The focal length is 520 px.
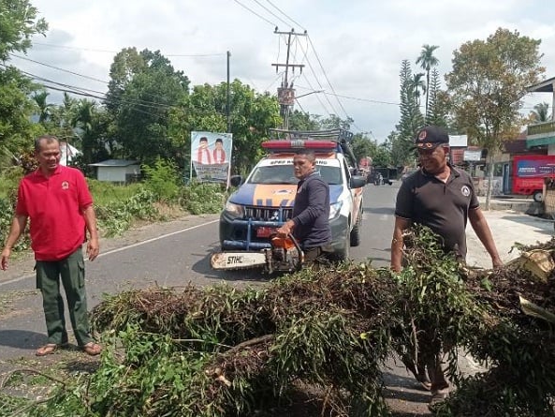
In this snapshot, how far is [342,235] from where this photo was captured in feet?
25.5

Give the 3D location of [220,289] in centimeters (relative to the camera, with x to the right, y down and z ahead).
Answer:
(-38, 53, 341)

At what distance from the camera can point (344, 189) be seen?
8.73 meters

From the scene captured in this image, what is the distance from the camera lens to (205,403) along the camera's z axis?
269cm

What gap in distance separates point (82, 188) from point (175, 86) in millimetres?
41361

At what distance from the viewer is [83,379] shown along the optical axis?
123 inches

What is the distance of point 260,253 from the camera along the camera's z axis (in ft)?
24.4

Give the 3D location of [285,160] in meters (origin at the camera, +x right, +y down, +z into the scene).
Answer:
(0.15, -0.87, 9.43)

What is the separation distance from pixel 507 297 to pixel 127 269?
6.91 meters

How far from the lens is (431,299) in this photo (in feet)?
8.80

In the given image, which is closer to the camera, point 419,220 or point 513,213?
point 419,220

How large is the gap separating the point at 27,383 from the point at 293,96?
3502 centimetres

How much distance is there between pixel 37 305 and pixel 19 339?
4.33 ft

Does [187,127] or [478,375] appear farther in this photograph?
[187,127]

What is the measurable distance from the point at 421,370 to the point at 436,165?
1.48 meters

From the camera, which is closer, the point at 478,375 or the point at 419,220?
the point at 478,375

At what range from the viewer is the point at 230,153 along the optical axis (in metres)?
21.7

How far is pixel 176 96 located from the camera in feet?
144

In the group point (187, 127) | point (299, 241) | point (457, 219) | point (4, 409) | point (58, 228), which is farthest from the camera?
point (187, 127)

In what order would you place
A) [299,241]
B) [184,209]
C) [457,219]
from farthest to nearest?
1. [184,209]
2. [299,241]
3. [457,219]

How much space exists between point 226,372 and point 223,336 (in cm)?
39

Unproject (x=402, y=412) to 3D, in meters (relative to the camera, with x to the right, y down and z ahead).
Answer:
(0.86, 1.40, 3.60)

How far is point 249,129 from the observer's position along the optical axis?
1236 inches
